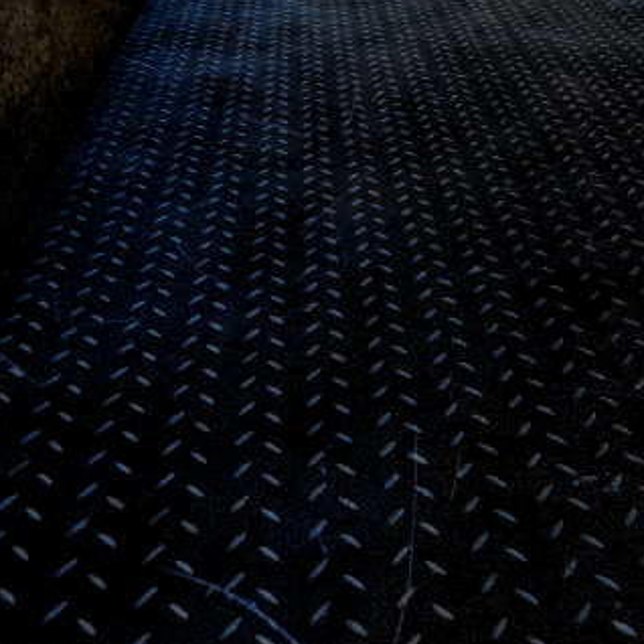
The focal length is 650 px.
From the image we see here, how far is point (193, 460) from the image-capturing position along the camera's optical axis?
1.20 meters

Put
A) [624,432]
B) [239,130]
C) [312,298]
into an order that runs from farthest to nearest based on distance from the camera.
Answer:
[239,130]
[312,298]
[624,432]

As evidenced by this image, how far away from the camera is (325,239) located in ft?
5.31

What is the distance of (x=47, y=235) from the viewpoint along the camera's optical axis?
5.75 ft

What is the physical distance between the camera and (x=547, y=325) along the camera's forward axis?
1315 mm

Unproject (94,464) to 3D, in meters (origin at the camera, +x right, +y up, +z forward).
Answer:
(-0.37, -0.24, 1.23)

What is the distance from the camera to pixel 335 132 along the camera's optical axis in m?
2.01

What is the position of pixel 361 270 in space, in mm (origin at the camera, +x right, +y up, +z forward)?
(101, 124, 1518)

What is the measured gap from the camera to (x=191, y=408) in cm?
129

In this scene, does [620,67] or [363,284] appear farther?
[620,67]

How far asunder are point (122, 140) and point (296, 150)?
1.76ft

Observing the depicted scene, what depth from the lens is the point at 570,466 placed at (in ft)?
3.52

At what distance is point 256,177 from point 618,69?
4.58ft

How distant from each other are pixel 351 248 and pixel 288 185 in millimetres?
345

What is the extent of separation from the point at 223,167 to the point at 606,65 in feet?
4.73

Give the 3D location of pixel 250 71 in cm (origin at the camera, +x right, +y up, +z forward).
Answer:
(-24, 91, 239)

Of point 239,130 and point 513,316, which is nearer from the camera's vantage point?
point 513,316

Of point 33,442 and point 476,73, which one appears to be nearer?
point 33,442

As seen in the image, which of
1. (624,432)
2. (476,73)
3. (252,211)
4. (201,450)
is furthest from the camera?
(476,73)

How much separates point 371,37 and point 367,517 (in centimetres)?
209

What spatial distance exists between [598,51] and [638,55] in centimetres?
15

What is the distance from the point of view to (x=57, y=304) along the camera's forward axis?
155cm

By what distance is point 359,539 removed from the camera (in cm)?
105
